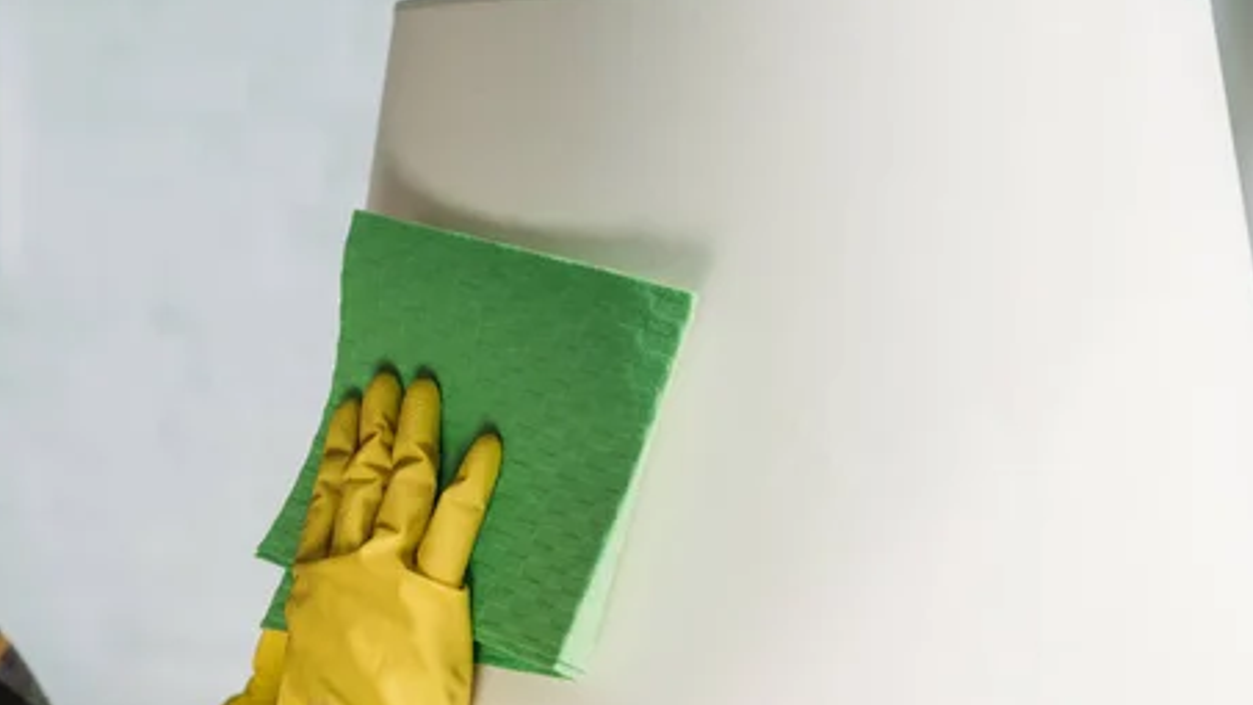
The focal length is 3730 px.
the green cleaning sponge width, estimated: 0.16 m
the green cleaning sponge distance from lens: 1.59 m
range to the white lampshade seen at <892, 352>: 1.57 m
